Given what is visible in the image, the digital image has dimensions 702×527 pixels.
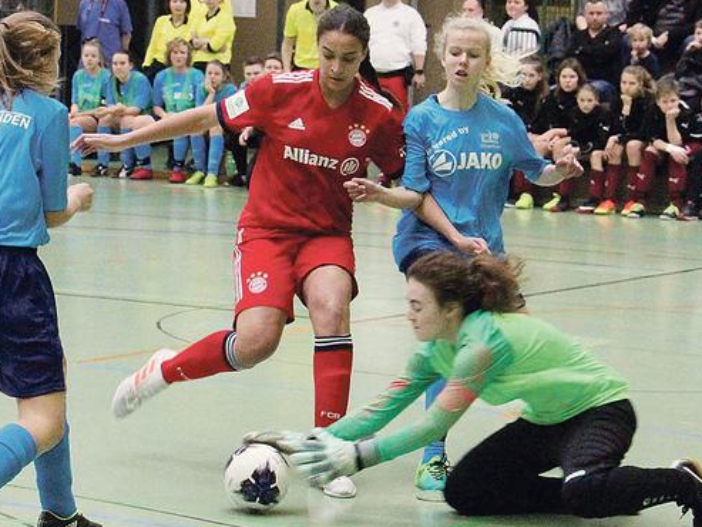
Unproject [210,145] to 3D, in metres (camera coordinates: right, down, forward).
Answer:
(-1.62, -1.35, 18.48)

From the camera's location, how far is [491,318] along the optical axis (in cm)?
480

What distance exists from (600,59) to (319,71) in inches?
477

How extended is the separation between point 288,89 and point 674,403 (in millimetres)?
2288

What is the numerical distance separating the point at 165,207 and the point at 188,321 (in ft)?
22.3

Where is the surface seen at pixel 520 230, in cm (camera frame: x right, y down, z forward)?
(151, -30, 1438)

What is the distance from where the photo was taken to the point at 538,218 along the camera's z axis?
15716mm

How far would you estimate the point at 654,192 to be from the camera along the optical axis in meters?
17.0

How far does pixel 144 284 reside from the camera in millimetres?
9873

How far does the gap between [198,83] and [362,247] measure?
7081 millimetres

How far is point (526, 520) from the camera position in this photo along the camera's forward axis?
5.02 metres

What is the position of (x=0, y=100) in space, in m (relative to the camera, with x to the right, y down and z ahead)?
(-0.96, -0.44, 4.37)

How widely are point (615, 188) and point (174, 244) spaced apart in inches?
250

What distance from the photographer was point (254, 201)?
5.76 meters

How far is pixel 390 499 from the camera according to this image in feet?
17.2

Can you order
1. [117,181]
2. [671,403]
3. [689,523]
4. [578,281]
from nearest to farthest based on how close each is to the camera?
[689,523] < [671,403] < [578,281] < [117,181]

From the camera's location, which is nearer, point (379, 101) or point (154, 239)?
point (379, 101)

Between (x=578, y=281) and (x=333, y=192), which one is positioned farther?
(x=578, y=281)

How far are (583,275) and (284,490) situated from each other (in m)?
6.52

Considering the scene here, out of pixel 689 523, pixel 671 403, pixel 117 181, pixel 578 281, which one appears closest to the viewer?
pixel 689 523

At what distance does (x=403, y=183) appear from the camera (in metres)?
5.75

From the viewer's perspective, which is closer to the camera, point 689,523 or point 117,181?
point 689,523

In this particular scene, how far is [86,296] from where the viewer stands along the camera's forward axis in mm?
9197
